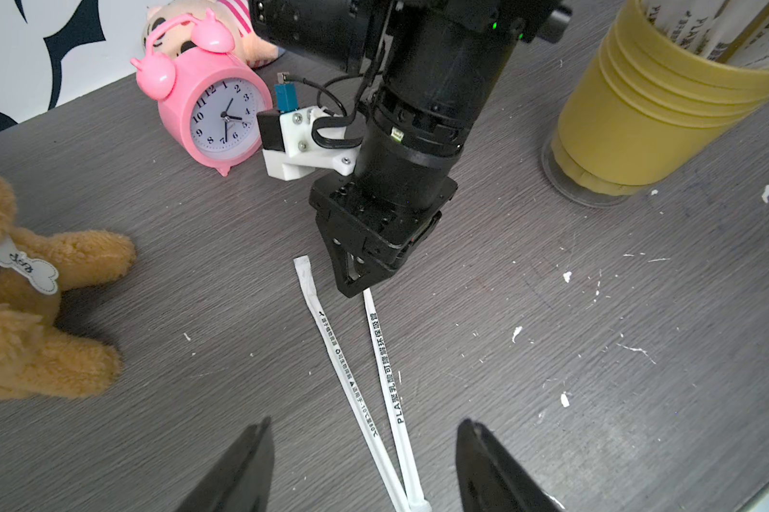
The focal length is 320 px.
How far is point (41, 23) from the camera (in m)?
0.384
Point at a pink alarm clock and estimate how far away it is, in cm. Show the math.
Pixel: (211, 95)
Edge pixels: (162, 120), (245, 64)
Span in the image = √((245 - 162)² + (120 - 64)²) = 100 px
Real span ≈ 9.3 cm
Distance from the camera = focal length · real span / span in the image = 320 · 9.3 / 100 = 29.8 cm
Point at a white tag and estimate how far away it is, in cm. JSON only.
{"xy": [34, 268], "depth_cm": 24.7}
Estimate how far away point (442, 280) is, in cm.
31.2
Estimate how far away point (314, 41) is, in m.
0.148
